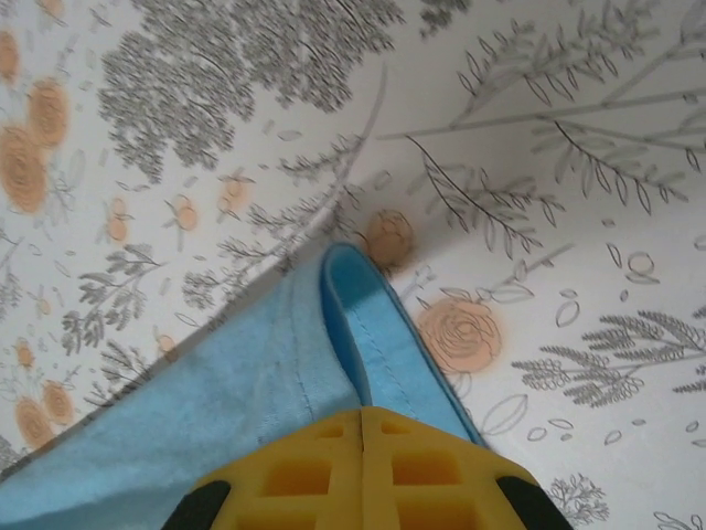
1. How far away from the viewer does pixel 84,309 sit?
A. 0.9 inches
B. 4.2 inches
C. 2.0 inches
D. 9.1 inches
D
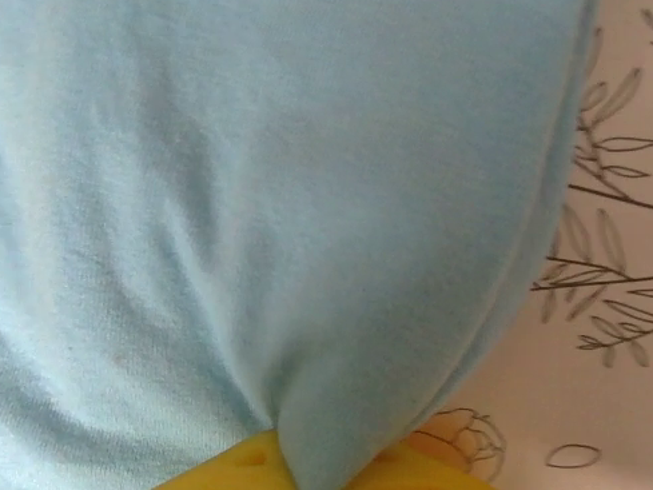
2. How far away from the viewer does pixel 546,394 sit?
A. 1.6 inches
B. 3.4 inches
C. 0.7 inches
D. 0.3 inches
B
